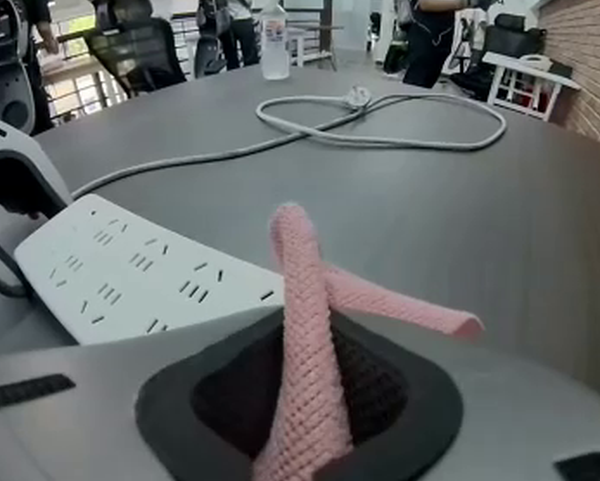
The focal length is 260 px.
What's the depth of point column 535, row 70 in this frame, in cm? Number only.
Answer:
101.3
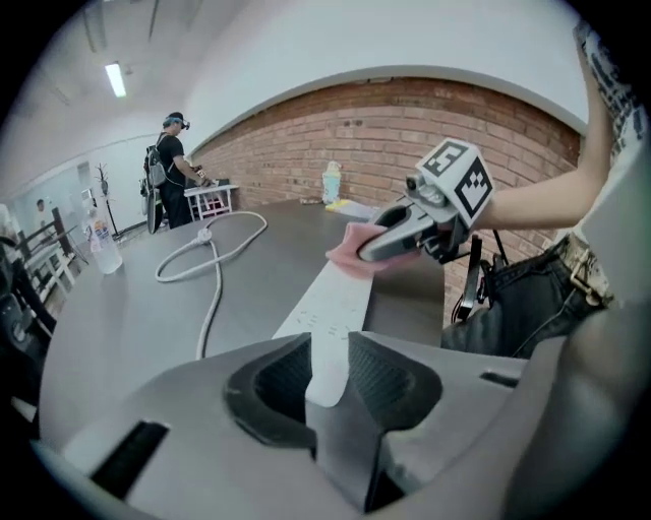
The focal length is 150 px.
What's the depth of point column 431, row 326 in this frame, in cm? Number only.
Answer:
19.5
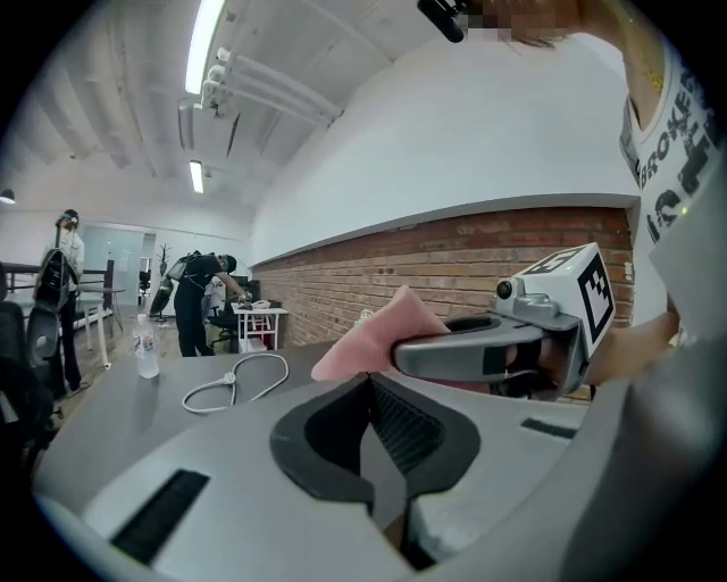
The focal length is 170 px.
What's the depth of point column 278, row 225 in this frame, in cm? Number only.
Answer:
215.1
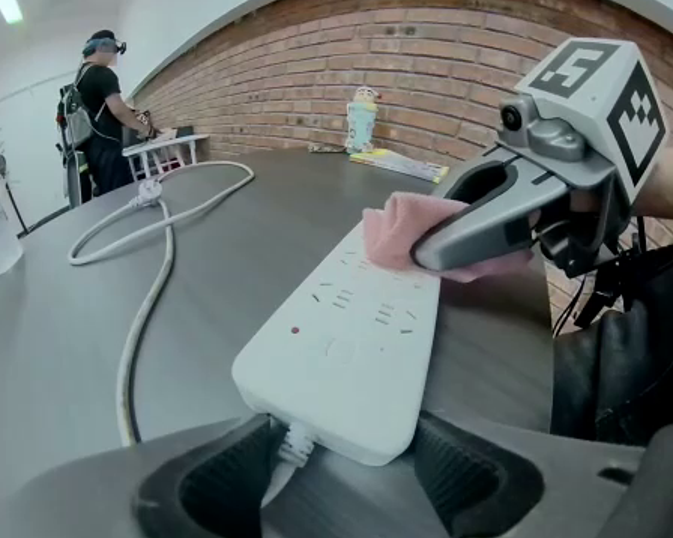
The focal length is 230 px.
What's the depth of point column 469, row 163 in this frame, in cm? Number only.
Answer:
16.6
